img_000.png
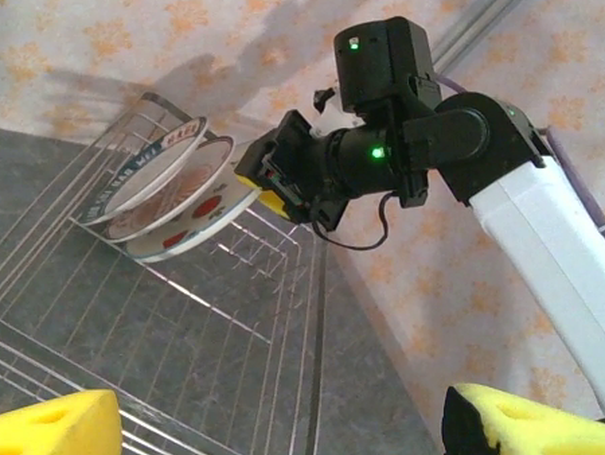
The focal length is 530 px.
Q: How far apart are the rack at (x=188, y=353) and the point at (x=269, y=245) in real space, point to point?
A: Roughly 26.0 centimetres
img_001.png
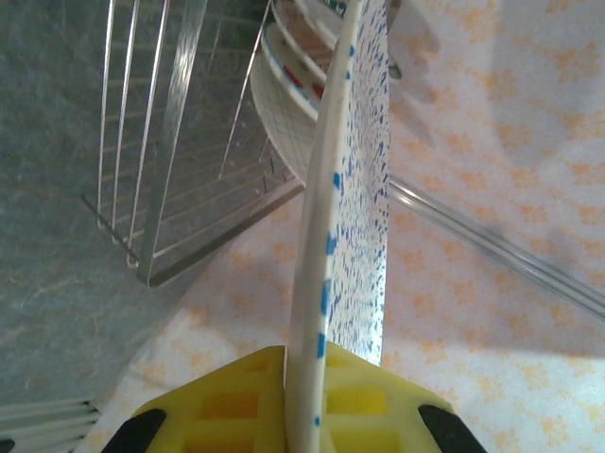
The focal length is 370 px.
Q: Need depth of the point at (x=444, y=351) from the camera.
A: Roughly 74.3 centimetres
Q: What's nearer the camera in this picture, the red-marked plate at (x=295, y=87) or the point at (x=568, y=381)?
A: The red-marked plate at (x=295, y=87)
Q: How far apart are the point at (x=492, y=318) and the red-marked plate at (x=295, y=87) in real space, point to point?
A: Roughly 64.6 centimetres
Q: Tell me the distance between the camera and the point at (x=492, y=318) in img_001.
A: Roughly 76.4 centimetres
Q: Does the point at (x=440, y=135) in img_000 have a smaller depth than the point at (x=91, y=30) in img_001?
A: Nope
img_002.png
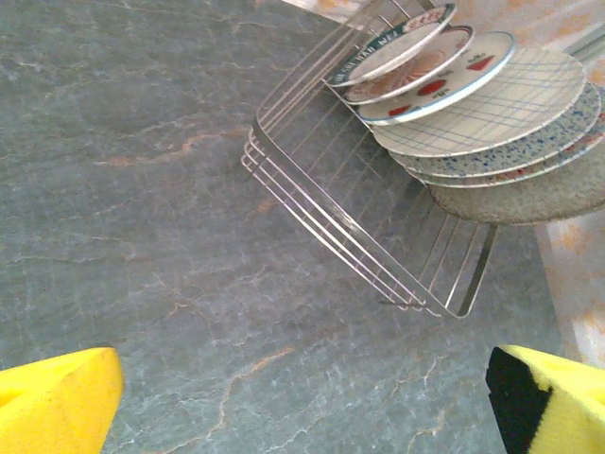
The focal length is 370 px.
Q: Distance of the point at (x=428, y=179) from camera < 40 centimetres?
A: Nope
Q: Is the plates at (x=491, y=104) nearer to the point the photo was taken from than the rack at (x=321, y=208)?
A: Nope
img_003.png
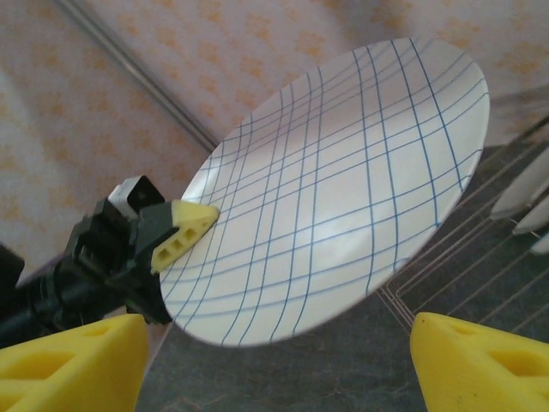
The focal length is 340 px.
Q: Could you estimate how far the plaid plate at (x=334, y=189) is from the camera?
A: Roughly 20.3 centimetres
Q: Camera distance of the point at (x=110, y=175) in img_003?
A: Roughly 75.1 centimetres
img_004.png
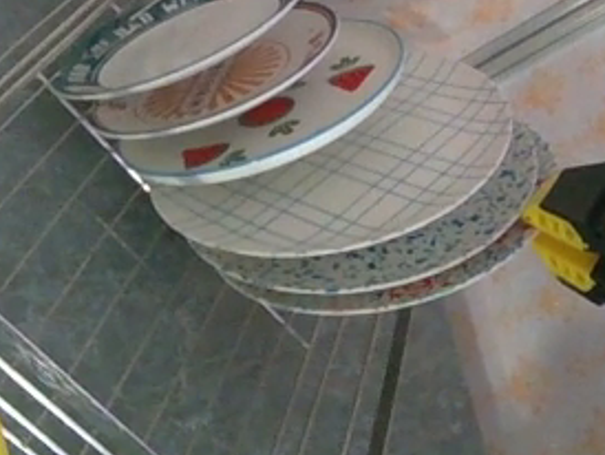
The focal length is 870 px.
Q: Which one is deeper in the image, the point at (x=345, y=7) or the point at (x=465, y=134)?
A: The point at (x=345, y=7)
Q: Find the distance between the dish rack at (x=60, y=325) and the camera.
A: Roughly 54.3 centimetres
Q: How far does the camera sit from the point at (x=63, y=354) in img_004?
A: Roughly 53.5 centimetres
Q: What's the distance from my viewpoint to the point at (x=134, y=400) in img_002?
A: Roughly 33.4 centimetres
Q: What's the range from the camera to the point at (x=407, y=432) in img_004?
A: Roughly 75.9 centimetres
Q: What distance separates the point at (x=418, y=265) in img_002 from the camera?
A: Roughly 54.1 centimetres
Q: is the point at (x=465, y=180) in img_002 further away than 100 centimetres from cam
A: Nope
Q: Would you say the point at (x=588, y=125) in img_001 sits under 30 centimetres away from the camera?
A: Nope
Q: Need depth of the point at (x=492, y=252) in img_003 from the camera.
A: Roughly 48.0 centimetres
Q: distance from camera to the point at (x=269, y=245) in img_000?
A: Roughly 80.6 centimetres
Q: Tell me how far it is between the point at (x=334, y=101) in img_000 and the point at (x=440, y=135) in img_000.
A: Roughly 17.7 centimetres
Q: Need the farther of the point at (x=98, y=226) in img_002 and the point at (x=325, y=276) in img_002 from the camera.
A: The point at (x=325, y=276) in img_002
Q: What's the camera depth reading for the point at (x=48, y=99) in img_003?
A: Roughly 66.2 centimetres
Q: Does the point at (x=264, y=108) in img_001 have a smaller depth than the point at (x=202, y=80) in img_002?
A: Yep
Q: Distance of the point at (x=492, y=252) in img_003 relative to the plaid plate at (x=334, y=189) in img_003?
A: Roughly 39.8 centimetres
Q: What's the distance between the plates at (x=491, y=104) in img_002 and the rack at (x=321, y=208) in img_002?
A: Roughly 26.6 centimetres
